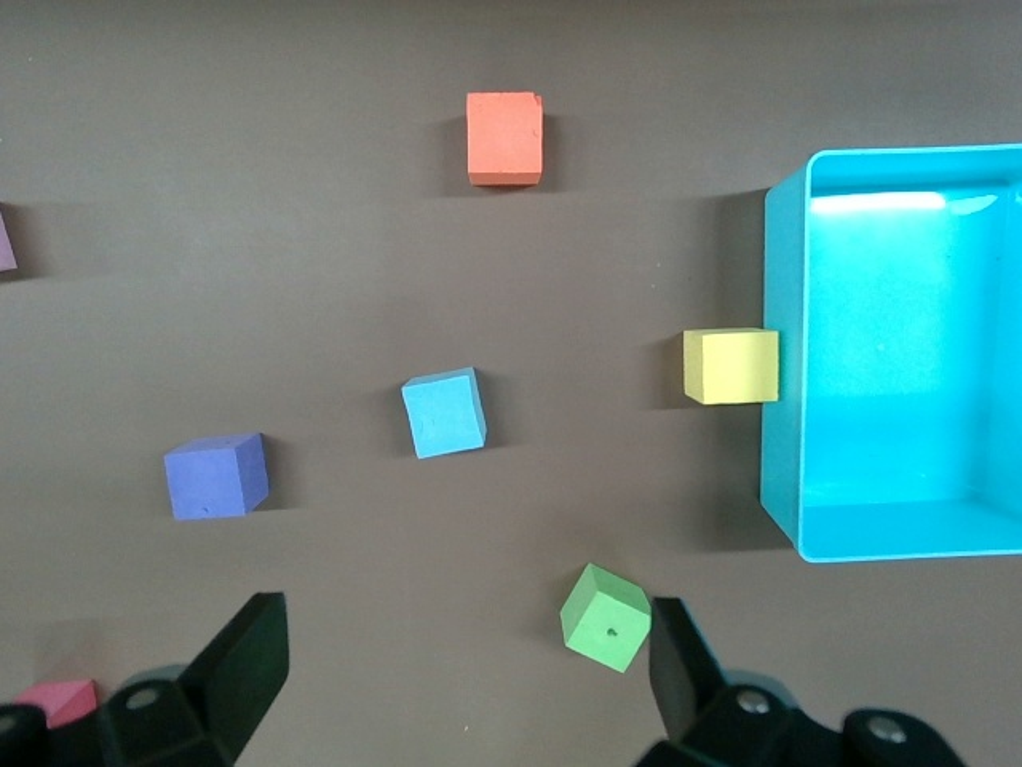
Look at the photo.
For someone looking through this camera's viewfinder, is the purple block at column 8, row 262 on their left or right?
left

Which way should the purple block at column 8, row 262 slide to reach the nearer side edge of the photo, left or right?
left

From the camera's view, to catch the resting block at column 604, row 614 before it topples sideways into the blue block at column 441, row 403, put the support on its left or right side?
left

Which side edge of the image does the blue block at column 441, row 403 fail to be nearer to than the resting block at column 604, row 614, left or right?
right

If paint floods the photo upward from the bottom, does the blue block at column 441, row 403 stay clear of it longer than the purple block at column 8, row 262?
no

